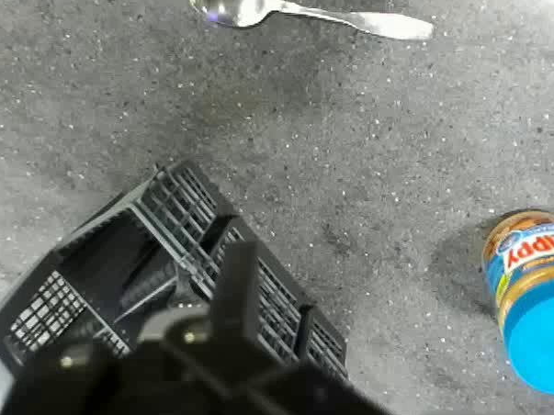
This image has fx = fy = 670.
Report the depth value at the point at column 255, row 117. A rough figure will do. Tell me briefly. The camera sees the point at column 255, row 117 at a depth of 51cm.
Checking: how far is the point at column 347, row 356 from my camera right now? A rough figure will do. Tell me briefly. The depth of the point at column 347, row 356 is 58cm.
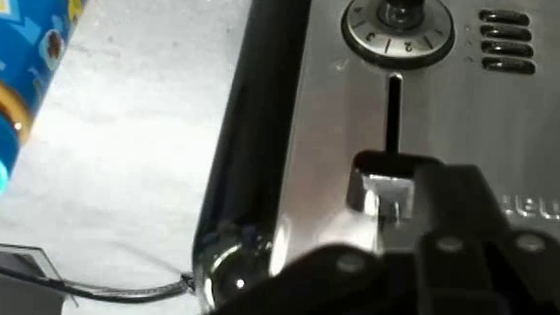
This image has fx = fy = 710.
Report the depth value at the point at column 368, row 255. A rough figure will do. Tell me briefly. The camera sees the point at column 368, row 255 at a depth of 12cm.
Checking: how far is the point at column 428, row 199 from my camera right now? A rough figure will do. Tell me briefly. The depth of the point at column 428, row 199 is 15cm.
